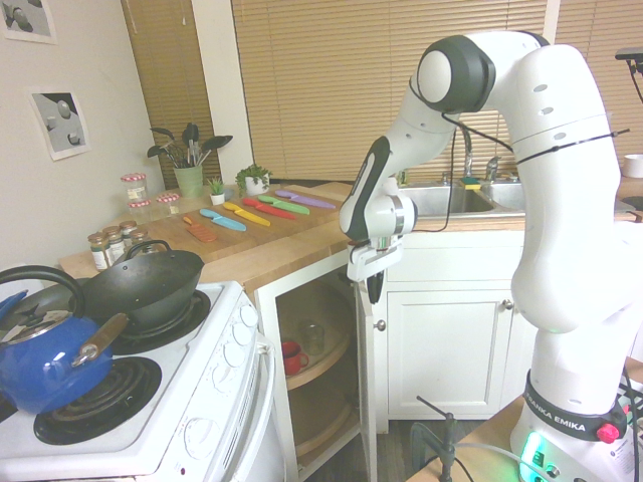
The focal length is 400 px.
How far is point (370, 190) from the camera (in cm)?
80.8
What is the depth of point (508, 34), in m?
0.565
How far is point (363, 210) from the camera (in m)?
0.844
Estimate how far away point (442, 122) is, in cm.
69.3
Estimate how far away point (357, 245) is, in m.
0.985
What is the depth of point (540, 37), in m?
0.587
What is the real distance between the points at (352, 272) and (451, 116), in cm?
45.0
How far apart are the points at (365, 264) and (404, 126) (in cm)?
38.8
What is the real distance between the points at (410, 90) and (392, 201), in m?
0.261
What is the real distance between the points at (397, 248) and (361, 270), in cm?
15.3
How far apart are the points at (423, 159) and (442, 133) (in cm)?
6.3
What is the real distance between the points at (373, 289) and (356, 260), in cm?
13.7
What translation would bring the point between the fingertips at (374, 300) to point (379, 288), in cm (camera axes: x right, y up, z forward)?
1.1, 3.6, -1.7
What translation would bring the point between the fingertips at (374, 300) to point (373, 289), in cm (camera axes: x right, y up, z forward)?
-0.7, 3.4, -2.9
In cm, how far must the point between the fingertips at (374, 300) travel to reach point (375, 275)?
8.7
